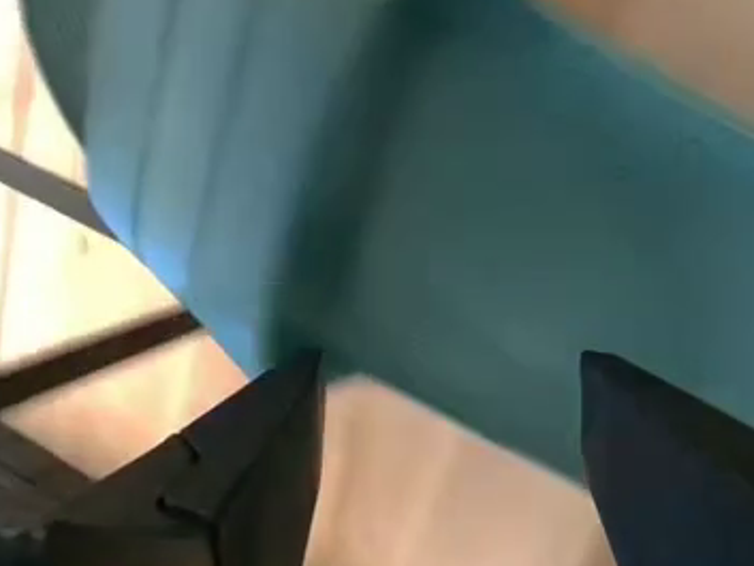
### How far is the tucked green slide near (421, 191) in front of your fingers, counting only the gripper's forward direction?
That'd be 6.5 centimeters.

